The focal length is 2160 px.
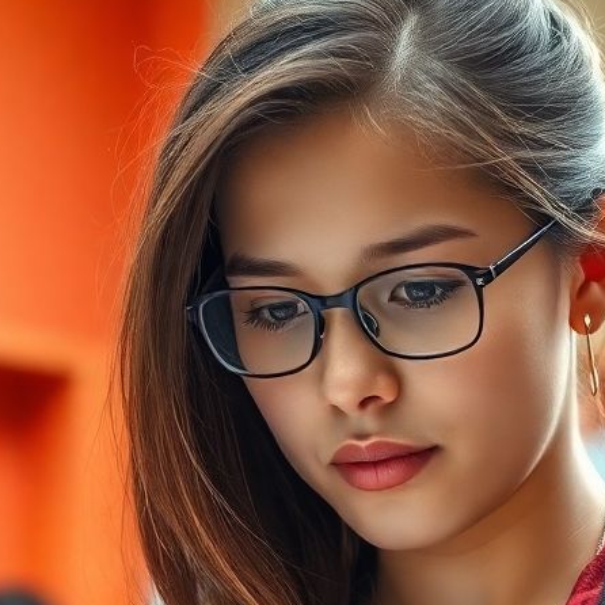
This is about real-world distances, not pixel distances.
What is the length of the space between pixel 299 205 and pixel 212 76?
0.13 metres

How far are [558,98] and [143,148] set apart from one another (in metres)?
0.34

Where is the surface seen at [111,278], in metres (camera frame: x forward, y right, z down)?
(5.48, -0.48, -0.06)

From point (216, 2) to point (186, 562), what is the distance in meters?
4.12

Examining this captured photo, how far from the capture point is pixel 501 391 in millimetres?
1236

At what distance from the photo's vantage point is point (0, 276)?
5.28 m

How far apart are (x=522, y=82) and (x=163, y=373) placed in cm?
29

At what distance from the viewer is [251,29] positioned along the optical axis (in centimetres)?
135

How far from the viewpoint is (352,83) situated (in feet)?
4.21

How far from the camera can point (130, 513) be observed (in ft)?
4.69

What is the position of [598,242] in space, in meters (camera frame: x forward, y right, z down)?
(1.33, 0.18, -0.04)

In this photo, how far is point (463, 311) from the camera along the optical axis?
123cm

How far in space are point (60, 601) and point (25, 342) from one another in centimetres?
61

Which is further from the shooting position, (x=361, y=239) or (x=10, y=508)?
(x=10, y=508)

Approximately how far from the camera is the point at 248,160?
1.31 meters

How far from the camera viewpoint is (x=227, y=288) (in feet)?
4.42

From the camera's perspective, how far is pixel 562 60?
1358mm

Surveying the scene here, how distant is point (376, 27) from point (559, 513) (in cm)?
32

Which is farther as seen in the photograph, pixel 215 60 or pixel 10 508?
pixel 10 508

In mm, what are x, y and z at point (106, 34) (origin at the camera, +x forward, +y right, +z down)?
(5637, -508, -692)
